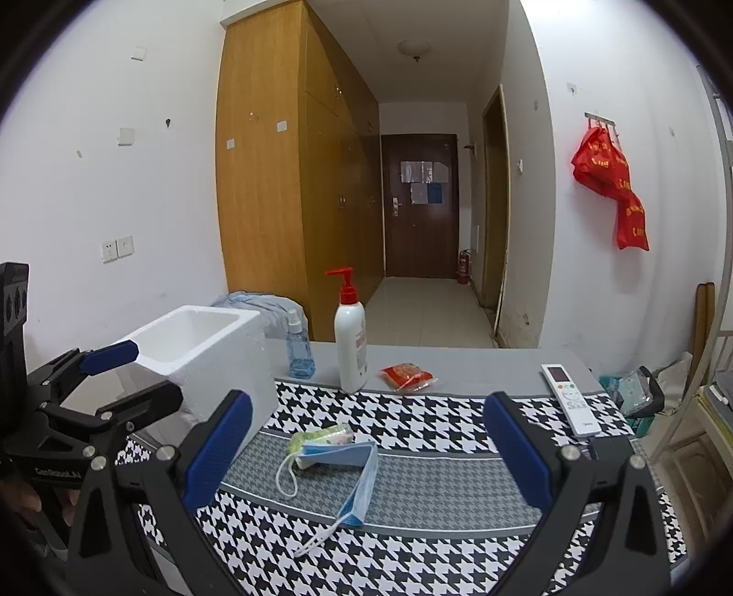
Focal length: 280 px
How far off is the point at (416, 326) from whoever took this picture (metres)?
2.480m
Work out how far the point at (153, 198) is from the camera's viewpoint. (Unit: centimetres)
99.6cm
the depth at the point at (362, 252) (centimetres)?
272.1cm
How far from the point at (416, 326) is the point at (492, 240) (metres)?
1.151m
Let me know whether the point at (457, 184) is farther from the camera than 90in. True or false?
True
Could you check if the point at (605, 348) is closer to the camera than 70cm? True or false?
False
